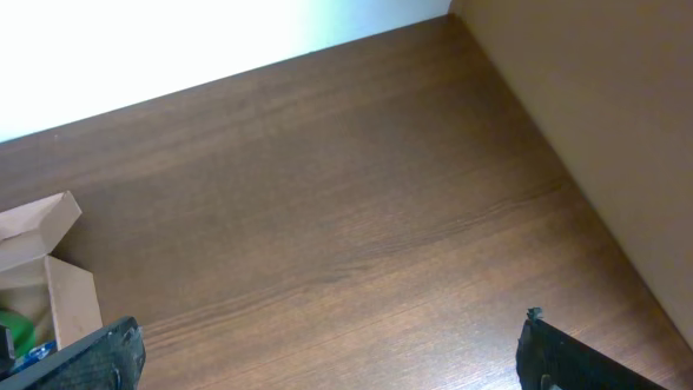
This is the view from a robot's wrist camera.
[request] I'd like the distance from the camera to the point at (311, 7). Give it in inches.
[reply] It's about 25.5 inches away.
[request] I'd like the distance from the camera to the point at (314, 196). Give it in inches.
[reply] It's about 24.1 inches away.
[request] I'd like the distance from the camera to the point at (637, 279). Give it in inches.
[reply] It's about 23.1 inches away.
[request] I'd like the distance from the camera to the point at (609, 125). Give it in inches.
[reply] It's about 22.1 inches away.
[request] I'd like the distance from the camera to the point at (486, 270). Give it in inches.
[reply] It's about 22.8 inches away.
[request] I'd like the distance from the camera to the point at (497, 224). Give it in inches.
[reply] It's about 24.0 inches away.
